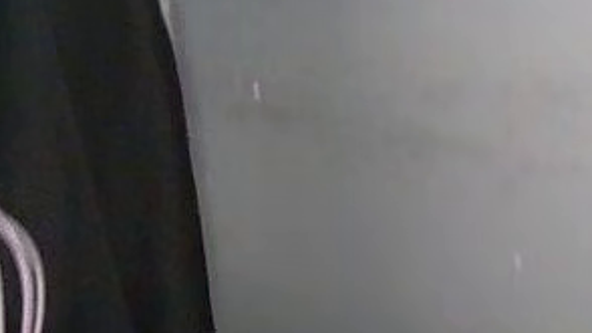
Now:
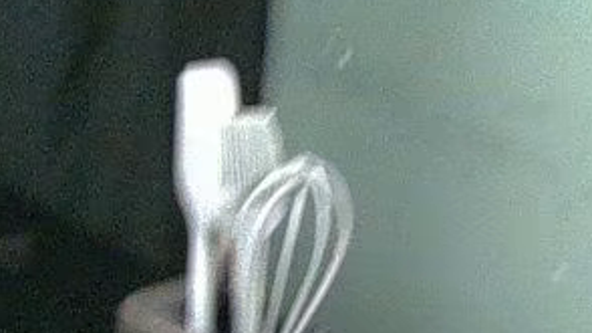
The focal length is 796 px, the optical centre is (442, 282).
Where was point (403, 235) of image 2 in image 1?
[358, 256]
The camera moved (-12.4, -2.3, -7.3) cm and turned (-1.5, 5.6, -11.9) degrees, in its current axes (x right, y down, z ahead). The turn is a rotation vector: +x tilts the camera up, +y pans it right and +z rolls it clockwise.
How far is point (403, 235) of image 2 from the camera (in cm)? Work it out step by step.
In image 1: (358, 256)
Lens distortion: small
Corrected for the turn = (358, 256) rotated by (1.5, -5.6, 11.9) degrees = (288, 210)
Parallax in x = 288 − 403 = -115 px
Pixels from centre = 288 − 442 = -154 px
Depth = (focal length × move right − pixels from centre × move ahead) / parallax = (796 × (-12.4) − (-154) × (-7.3)) / (-115) = (-9870.4 − 1124.2) / (-115) = -10994.6 / (-115) = 95.6 cm
